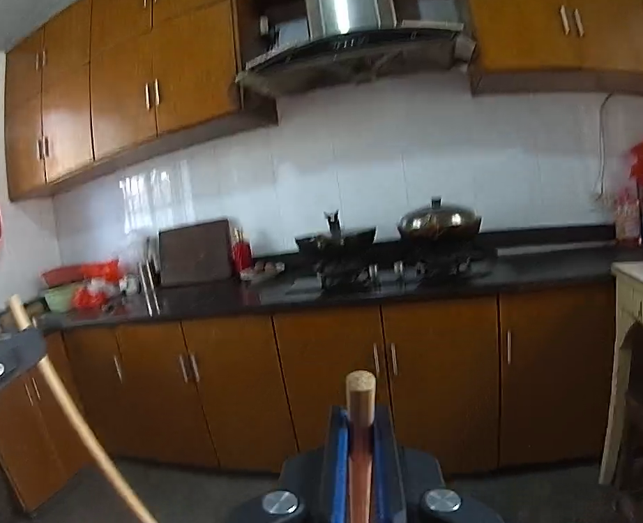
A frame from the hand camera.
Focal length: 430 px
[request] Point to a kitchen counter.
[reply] (547,268)
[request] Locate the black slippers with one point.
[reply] Not found
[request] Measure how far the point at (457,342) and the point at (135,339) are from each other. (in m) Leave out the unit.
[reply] 1.22
